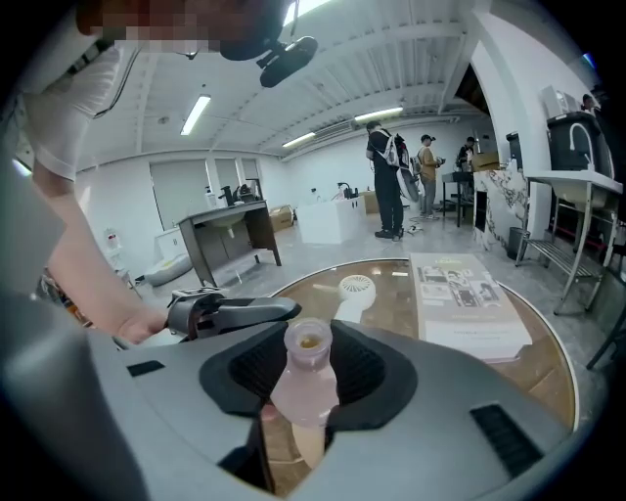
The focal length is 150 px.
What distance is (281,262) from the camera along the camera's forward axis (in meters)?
1.83

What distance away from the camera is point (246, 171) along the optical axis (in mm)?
4623

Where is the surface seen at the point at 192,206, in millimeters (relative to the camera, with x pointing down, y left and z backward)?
(-1106, 3187, -3274)

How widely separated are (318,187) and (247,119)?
328.9 centimetres

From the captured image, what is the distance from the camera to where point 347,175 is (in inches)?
183.74

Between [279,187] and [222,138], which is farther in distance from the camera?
[279,187]

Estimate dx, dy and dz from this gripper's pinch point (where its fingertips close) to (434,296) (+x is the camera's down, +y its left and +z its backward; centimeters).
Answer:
(2.5, -20.9, -8.7)

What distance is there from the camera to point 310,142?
4595 millimetres

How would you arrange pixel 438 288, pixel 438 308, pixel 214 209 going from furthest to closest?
1. pixel 214 209
2. pixel 438 288
3. pixel 438 308

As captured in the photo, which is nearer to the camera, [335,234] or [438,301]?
[438,301]

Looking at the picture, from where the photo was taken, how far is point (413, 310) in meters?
0.21

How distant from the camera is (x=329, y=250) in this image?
1930 mm

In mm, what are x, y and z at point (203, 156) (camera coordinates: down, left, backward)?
(-2625, 3045, -3264)

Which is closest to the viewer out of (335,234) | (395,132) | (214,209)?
(214,209)

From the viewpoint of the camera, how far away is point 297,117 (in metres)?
3.19

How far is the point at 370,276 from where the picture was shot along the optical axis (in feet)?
1.33

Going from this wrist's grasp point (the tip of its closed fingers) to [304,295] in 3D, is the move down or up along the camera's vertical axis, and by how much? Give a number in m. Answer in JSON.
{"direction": "down", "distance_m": 0.075}

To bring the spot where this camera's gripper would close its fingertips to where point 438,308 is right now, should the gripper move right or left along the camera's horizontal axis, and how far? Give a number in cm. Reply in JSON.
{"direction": "right", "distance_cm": 19.5}

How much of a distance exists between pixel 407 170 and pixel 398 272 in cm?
188.0

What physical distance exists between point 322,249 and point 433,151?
14.879ft

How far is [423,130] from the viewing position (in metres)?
2.98

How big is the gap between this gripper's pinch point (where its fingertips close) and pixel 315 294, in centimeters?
30.0

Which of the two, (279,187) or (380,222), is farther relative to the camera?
(279,187)

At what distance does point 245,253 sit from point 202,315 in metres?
1.72

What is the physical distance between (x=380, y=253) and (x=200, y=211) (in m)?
4.42

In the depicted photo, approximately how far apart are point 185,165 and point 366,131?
5.29 meters

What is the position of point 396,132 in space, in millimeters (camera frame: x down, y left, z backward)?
(-3480, -2581, -3407)
